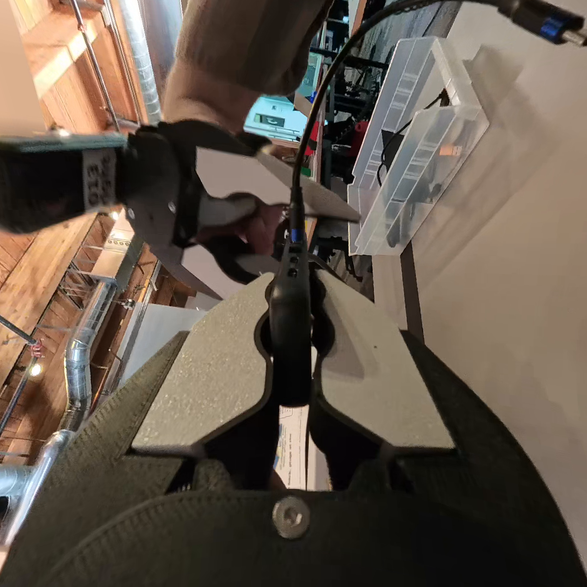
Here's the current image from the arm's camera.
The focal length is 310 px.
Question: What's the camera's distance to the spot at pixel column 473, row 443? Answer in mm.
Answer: 62 millimeters.

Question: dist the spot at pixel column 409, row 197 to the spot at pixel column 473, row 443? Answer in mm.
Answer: 492 millimeters.

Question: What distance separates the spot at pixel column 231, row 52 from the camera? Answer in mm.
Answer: 236 millimeters.

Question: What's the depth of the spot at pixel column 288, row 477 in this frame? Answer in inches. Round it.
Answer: 14 inches.

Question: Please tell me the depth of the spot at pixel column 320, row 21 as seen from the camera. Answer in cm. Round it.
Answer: 26 centimeters.

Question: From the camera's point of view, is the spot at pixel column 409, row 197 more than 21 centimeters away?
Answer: Yes.

